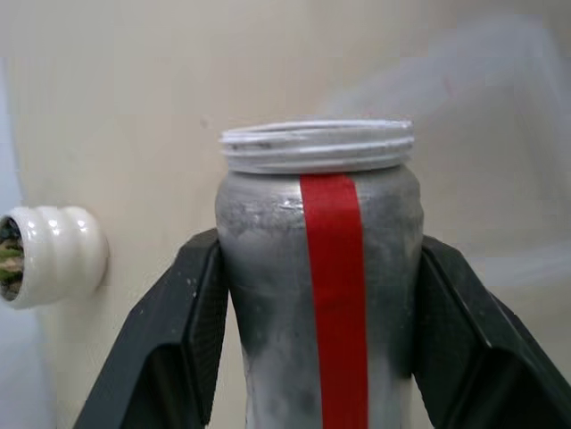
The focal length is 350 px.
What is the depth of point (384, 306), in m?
0.069
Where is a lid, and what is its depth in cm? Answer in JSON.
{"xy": [310, 147], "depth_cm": 6.6}
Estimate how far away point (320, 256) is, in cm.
6.5
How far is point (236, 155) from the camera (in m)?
0.072
